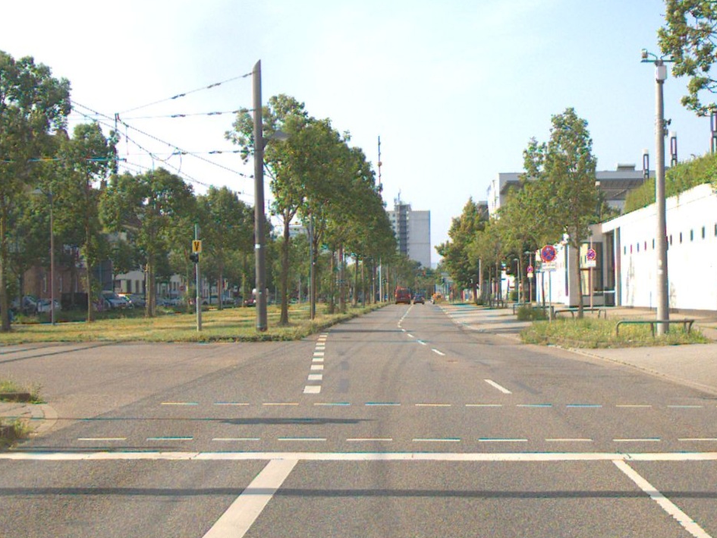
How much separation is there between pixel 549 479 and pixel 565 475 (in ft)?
0.84

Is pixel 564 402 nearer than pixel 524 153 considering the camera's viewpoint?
Yes

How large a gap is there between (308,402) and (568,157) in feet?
111

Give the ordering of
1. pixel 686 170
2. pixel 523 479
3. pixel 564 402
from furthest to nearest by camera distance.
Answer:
pixel 686 170, pixel 564 402, pixel 523 479

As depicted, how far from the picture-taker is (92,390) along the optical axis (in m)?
19.8

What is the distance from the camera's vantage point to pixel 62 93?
5119 cm

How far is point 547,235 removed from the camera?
51462 mm

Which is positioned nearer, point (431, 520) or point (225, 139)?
point (431, 520)

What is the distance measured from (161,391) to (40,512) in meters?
10.9

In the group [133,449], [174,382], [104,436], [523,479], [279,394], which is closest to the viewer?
[523,479]

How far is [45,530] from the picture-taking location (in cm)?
805

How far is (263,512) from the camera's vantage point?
28.4 feet

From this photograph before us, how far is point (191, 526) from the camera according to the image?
26.8 ft

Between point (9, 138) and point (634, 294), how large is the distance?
128 feet

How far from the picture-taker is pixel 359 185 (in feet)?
196

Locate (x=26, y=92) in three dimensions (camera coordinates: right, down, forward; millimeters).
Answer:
(-13049, -6626, 49503)

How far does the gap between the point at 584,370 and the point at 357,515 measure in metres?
17.4

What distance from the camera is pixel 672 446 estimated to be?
482 inches

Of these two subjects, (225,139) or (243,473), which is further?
(225,139)

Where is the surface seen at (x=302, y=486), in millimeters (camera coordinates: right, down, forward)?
(-446, 1663, 9849)

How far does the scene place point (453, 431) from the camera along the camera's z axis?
13722 mm

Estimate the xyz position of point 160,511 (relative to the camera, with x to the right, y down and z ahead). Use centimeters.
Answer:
(-141, 165, 883)

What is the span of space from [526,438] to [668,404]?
501 cm
